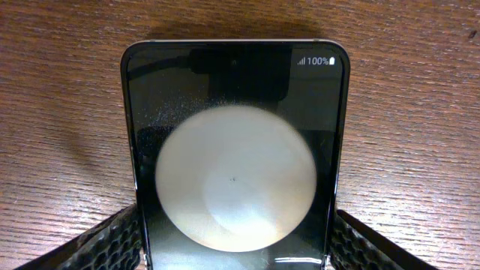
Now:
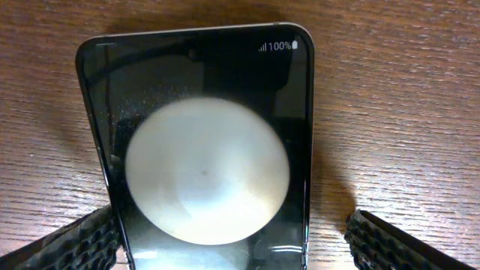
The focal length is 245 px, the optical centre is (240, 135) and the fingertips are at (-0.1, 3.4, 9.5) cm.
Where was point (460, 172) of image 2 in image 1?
[468, 199]
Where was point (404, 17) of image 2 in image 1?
[409, 54]
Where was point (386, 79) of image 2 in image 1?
[394, 110]
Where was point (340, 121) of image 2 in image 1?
[350, 150]
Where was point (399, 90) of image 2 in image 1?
[406, 121]
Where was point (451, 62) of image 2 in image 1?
[455, 95]
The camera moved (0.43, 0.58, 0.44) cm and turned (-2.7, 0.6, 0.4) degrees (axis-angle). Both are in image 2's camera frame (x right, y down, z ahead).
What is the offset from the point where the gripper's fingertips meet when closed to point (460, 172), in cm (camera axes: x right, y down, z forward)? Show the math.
Same point in image 1: (468, 199)
Lens distortion: small
With the camera's turn undone = (468, 199) rotated by (2.7, -0.6, -0.4) degrees = (461, 185)
Disparity in y = 185 - 172 = 13 px
Pixels from centre = 185 - 135 = 50 px
Depth = (focal length · move down - pixels from centre · move ahead) / disparity = (245 · 0.58 - 50 · 0.44) / 13 = (142.1 - 22) / 13 = 120.1 / 13 = 9.2 cm
Right of the camera = (x - centre x) · depth / focal length = (460 - 240) · 9.2 / 245 = 8.3 cm
Down from the camera = (y - centre y) · depth / focal length = (172 - 135) · 9.2 / 245 = 1.4 cm
Offset = (right, down, depth) - fingertips = (8.3, 1.4, 9.2) - (-0.1, 3.4, 9.5) = (8.4, -2.0, -0.3) cm
Would the fingertips close on that exact spot? no
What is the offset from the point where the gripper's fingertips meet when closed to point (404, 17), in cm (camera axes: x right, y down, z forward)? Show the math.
Same point in image 1: (409, 54)
Lens distortion: small
With the camera's turn undone = (409, 54) rotated by (2.7, -0.6, -0.4) degrees = (407, 40)
Disparity in y = 40 - 17 = 23 px
Pixels from centre = 40 - 135 = -95 px
Depth = (focal length · move down - pixels from centre · move ahead) / disparity = (245 · 0.58 - (-95) · 0.44) / 23 = (142.1 - (-41.8)) / 23 = 183.9 / 23 = 8.0 cm
Right of the camera ≈ 5.5 cm
Down from the camera ≈ -3.9 cm
Offset = (right, down, depth) - fingertips = (5.5, -3.9, 8.0) - (-0.1, 3.4, 9.5) = (5.6, -7.3, -1.5) cm
Would the fingertips close on that exact spot? no
